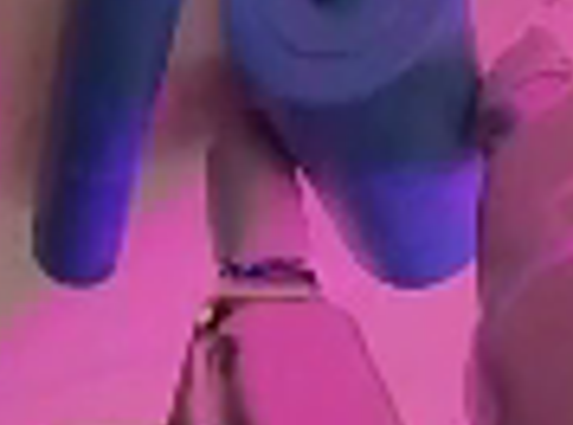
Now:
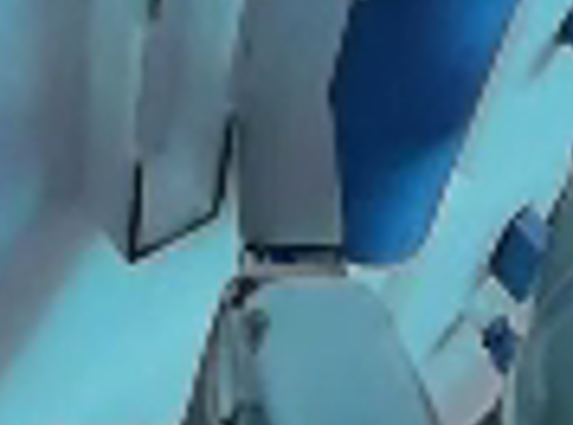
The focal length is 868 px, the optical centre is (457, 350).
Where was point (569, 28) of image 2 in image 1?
out of view
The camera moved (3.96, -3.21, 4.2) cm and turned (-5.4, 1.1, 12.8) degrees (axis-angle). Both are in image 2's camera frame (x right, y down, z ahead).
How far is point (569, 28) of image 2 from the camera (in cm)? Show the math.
In image 1: out of view, so can't triangulate
Estimated depth ~ 22.8 cm
